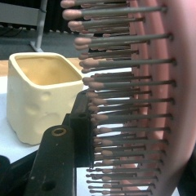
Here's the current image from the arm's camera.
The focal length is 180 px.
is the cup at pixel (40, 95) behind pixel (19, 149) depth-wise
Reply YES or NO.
NO
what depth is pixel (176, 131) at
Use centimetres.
Looks like 6.0 centimetres.
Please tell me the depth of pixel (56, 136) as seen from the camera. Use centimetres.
Looks like 7.4 centimetres.
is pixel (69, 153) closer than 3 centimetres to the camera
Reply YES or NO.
NO
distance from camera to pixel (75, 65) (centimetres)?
54.4 centimetres from the camera.
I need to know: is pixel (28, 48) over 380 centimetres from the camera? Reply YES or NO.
NO
